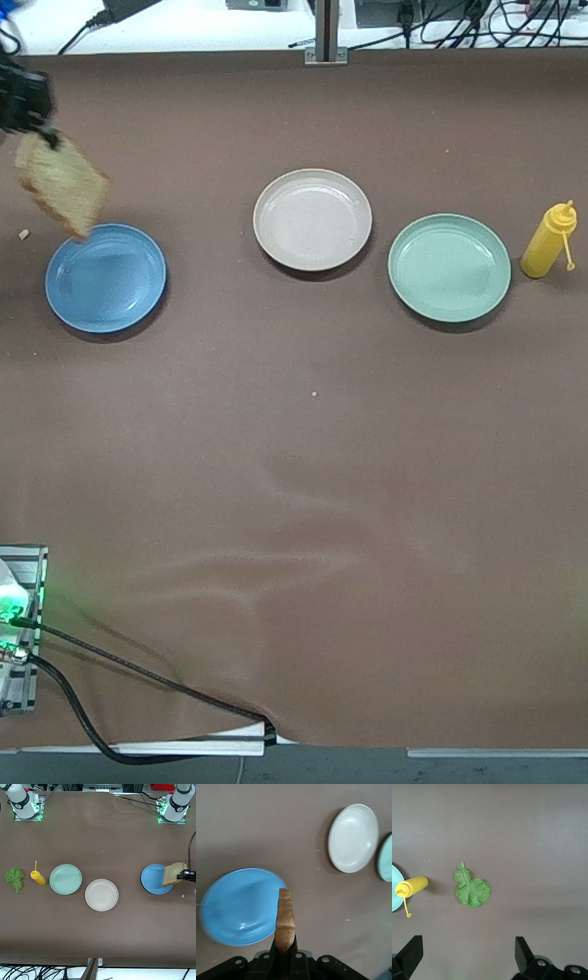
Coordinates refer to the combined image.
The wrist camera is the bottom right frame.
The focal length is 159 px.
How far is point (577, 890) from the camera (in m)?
0.572
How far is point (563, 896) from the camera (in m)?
0.577
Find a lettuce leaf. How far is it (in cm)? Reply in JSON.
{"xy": [470, 890], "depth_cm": 56.7}
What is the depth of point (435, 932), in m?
0.610
